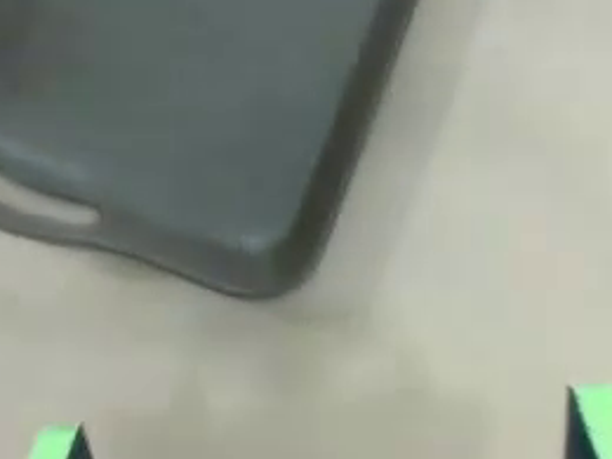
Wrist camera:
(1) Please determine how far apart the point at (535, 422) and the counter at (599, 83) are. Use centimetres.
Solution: about 16.7 centimetres
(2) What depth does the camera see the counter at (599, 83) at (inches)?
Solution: about 15.9 inches
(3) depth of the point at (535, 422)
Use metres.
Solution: about 0.382 metres
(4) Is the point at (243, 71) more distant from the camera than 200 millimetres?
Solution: yes
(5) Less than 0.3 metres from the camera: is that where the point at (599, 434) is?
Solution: yes
